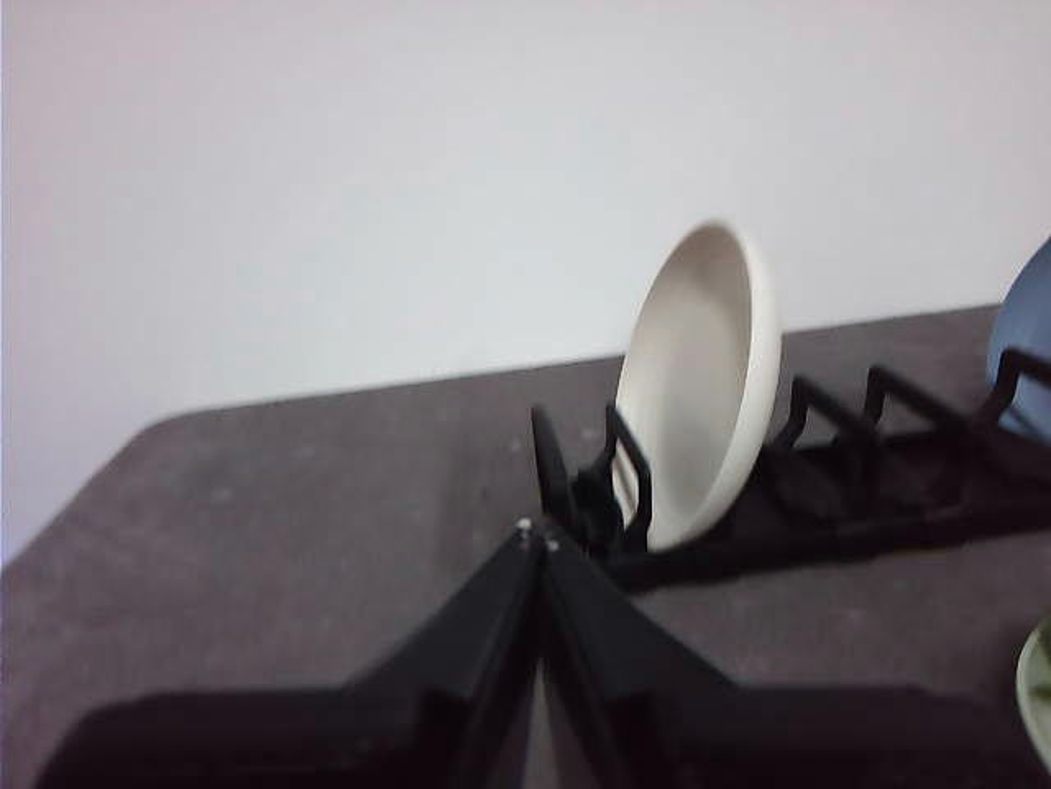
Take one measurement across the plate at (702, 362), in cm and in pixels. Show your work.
Physical span ≈ 17.9 cm
Opposite edges: (661, 548), (732, 229)
Apparent span = sqrt((732 - 661)^2 + (548 - 229)^2) = 327 px
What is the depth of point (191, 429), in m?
0.739
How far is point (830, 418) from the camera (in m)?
0.468
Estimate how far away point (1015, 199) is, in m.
0.823
